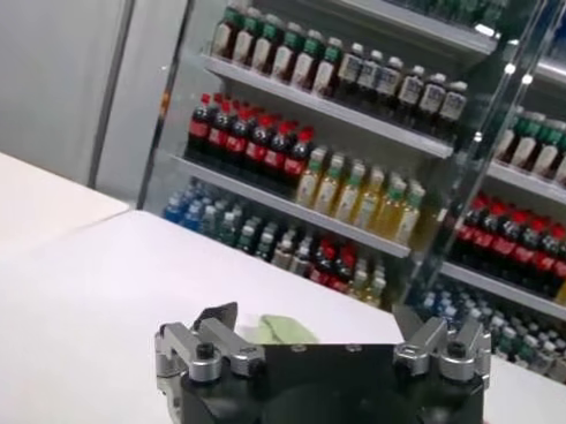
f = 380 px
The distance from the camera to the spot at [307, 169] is 1.3 m.
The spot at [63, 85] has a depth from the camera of 2.1 m.
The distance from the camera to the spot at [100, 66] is 2.0 m.
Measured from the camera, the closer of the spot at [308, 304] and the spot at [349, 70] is the spot at [308, 304].
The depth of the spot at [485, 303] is 1.4 m.
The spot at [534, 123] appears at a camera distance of 1.2 m.
